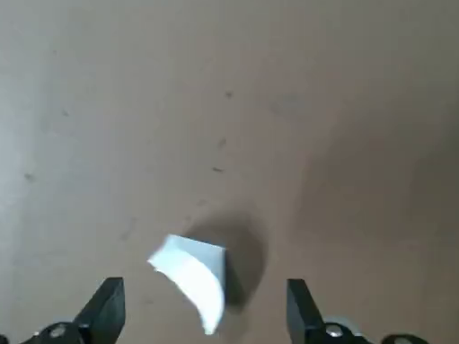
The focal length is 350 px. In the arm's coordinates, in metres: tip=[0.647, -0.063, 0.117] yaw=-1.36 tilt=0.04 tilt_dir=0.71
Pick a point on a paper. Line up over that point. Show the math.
Paper: pixel (194, 278)
Going straight down, the gripper lands at: (218, 227)
Error right in the image ≈ -0.015 m
Error up in the image ≈ -0.029 m
Image right, in the arm's axes = (cos(yaw), sin(yaw)) = (cos(-1.36), sin(-1.36)) = (0.209, -0.978)
Image up, in the arm's axes = (-sin(yaw), cos(yaw)) = (0.978, 0.209)
Move = error right × image right + error up × image up = -0.015 × (0.209, -0.978) + (-0.029) × (0.978, 0.209) = (-0.031, 0.009) m
Target = tip + move = (0.647, -0.063) + (-0.031, 0.009) = (0.616, -0.054) m
Length of the move = √((-0.031)² + 0.009²) = 0.032 m
Lined up already (within 0.02 m)? 0.032 ≥ 0.02, so no
